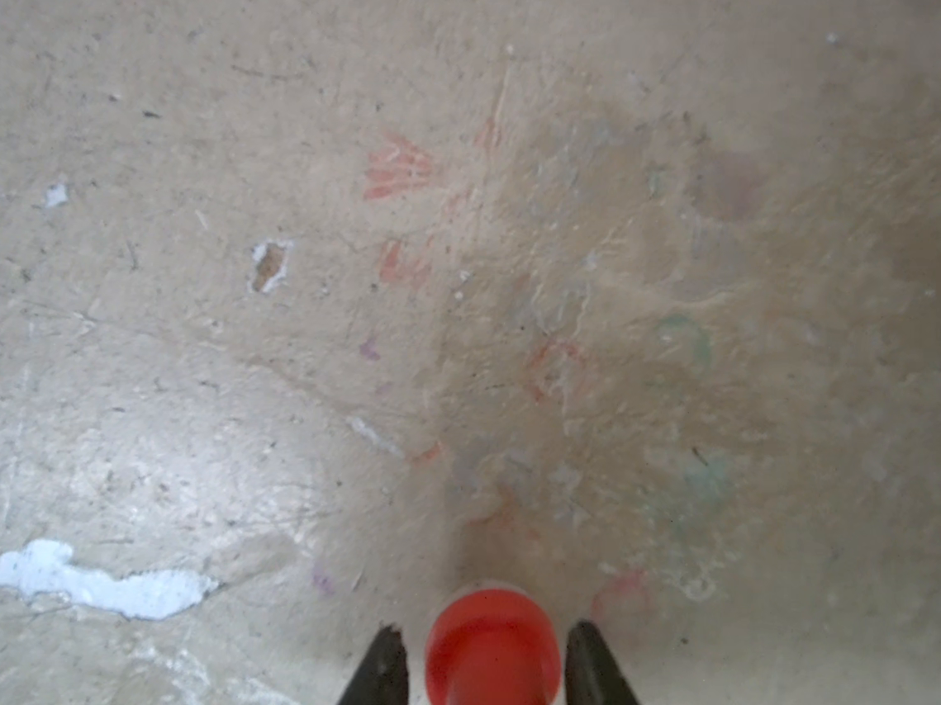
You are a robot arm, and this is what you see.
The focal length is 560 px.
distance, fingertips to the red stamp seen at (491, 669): 2 mm
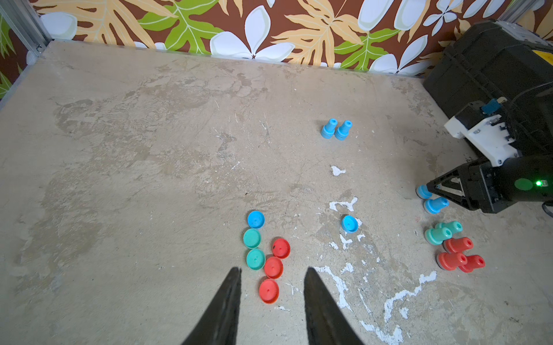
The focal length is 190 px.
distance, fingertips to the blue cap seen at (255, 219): 205 mm
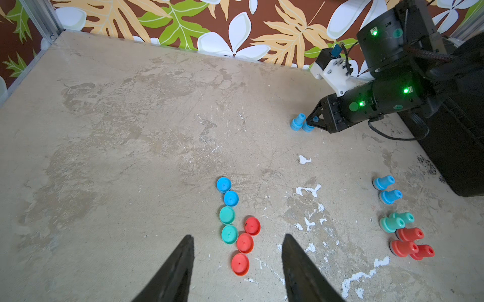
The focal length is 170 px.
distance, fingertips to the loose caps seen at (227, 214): 192 mm
